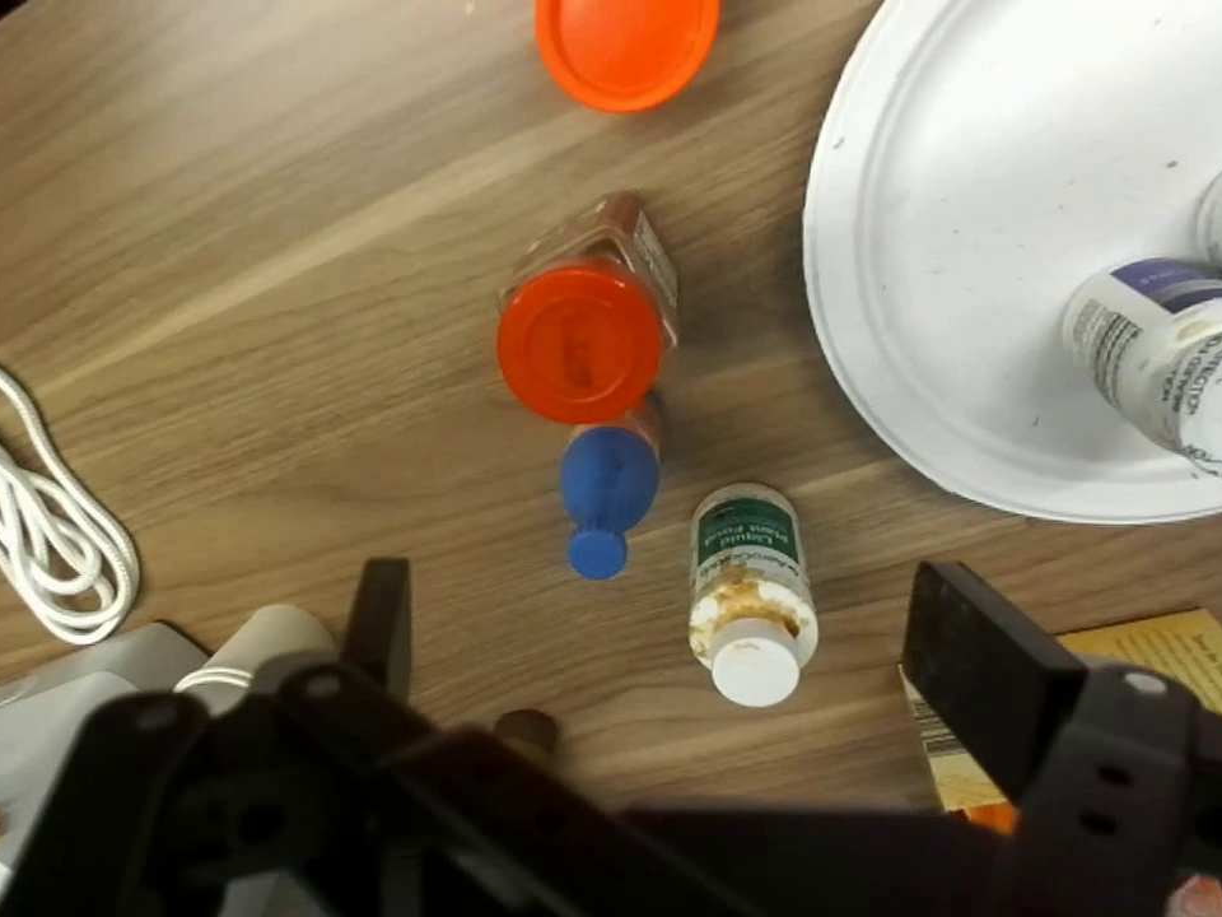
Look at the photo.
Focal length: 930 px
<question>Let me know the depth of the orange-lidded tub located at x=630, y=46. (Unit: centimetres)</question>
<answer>About 26.5 cm.</answer>
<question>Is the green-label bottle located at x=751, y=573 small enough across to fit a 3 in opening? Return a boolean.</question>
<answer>True</answer>
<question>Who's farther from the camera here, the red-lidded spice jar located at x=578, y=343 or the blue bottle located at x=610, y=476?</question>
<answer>The blue bottle.</answer>
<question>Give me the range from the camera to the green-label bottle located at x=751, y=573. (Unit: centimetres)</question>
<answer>About 30.7 cm.</answer>
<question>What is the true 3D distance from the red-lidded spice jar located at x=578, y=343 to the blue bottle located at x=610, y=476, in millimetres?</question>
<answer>About 61 mm.</answer>
